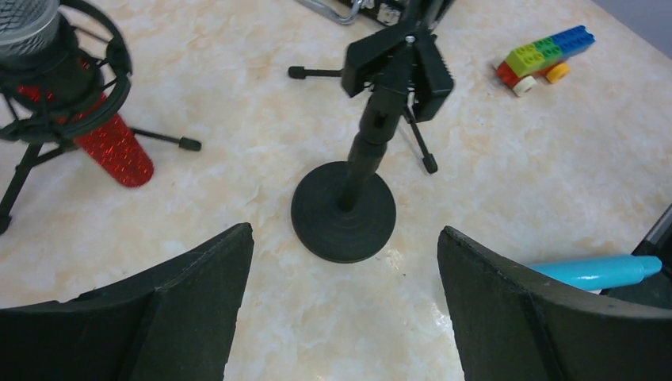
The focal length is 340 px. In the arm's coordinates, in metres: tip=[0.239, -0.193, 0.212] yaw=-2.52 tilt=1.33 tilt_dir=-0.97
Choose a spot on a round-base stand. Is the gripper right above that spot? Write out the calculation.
Round-base stand: pixel (344, 236)
Going straight down, the gripper lands at: (319, 302)
Error right in the picture ≈ 0.021 m
Error up in the picture ≈ 0.061 m
Picture right, in the arm's axes = (cos(yaw), sin(yaw)) = (cos(-2.52), sin(-2.52)) = (-0.813, -0.582)
Picture up, in the arm's axes = (-sin(yaw), cos(yaw)) = (0.582, -0.813)
Move = error right × picture right + error up × picture up = 0.021 × (-0.813, -0.582) + 0.061 × (0.582, -0.813) = (0.018, -0.062) m
Goal = tip + move = (0.239, -0.193) + (0.018, -0.062) = (0.257, -0.255) m
Distance to move = √(0.018² + (-0.062)²) = 0.065 m
Lined up (within 0.02 m)? 0.065 ≥ 0.02, so no
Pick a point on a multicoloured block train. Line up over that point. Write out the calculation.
Multicoloured block train: pixel (537, 59)
Going straight down, the gripper lands at: (319, 302)
Error right in the picture ≈ 0.263 m
Error up in the picture ≈ 0.290 m
Picture right, in the arm's axes = (cos(yaw), sin(yaw)) = (cos(-2.52), sin(-2.52)) = (-0.813, -0.582)
Picture up, in the arm's axes = (-sin(yaw), cos(yaw)) = (0.582, -0.813)
Move = error right × picture right + error up × picture up = 0.263 × (-0.813, -0.582) + 0.290 × (0.582, -0.813) = (-0.045, -0.389) m
Goal = tip + move = (0.239, -0.193) + (-0.045, -0.389) = (0.194, -0.582) m
Distance to move = √((-0.045)² + (-0.389)²) = 0.392 m
Lined up already (within 0.02 m)? 0.392 ≥ 0.02, so no
